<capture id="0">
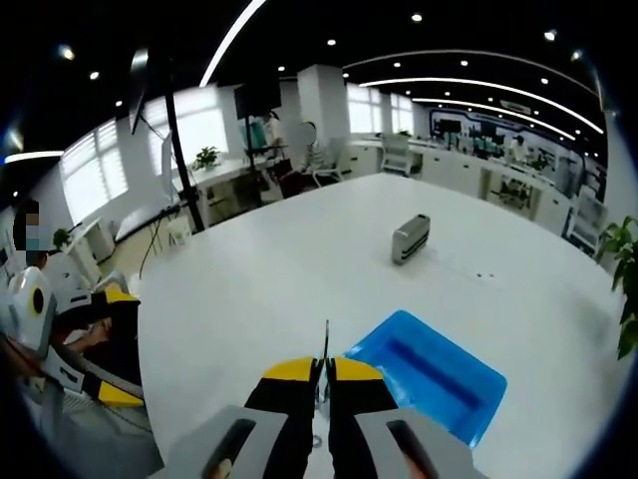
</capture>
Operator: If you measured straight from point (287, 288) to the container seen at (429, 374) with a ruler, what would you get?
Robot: 26.4 cm
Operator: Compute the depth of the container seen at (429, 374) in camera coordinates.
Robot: 20.4 cm
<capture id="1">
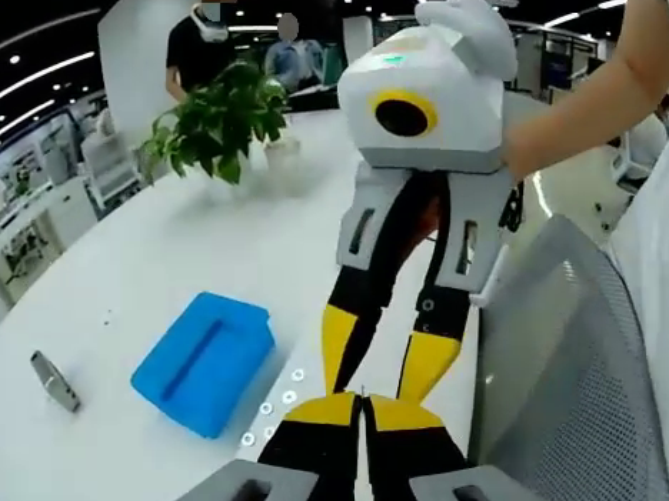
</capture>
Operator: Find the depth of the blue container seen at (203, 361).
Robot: 35.3 cm
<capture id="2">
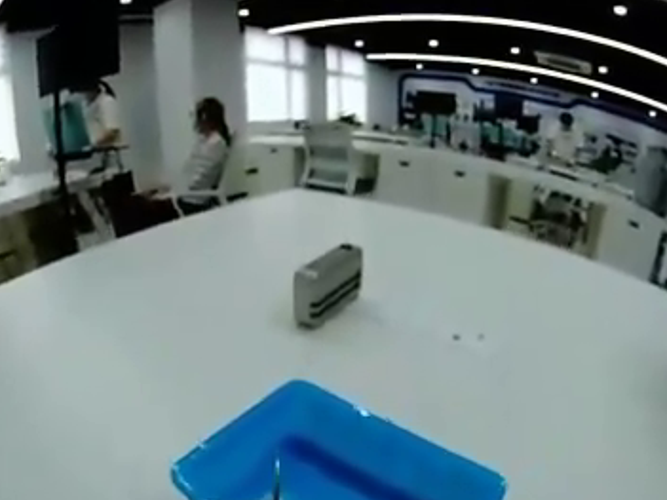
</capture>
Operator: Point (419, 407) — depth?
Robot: 33.2 cm
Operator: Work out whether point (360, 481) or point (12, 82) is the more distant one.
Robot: point (12, 82)
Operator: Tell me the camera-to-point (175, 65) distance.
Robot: 373.8 cm
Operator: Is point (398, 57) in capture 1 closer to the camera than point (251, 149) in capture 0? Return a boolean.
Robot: true
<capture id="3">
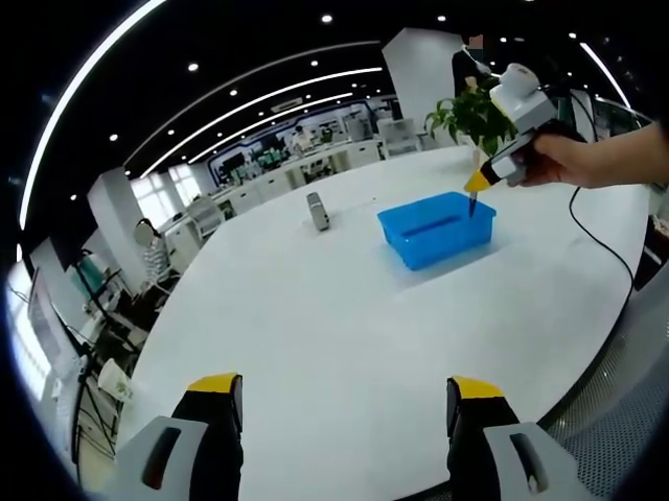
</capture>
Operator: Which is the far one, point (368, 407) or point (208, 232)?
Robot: point (208, 232)
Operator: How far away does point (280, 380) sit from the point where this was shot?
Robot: 22.2 cm
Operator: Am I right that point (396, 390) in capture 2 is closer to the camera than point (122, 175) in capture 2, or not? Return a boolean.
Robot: true
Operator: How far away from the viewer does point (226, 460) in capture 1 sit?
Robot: 24.6 cm
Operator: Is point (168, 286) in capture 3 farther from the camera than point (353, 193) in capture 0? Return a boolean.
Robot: true
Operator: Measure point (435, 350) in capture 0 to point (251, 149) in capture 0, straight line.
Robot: 183.7 cm
